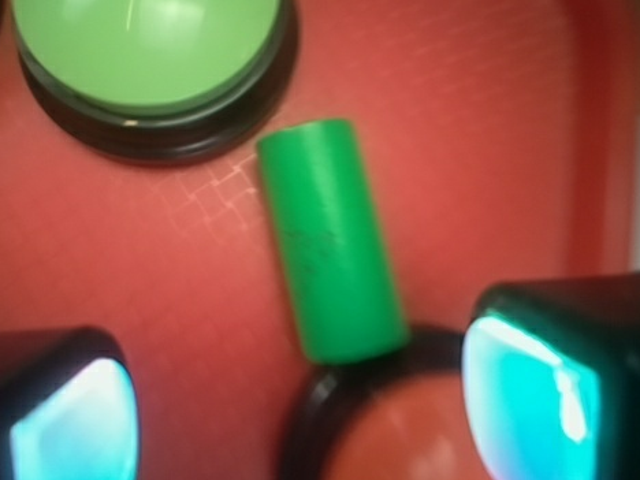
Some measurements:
In reality, the cylinder is 2.7 centimeters wide.
Tip to tip, the cylinder measures about 6.2 centimeters.
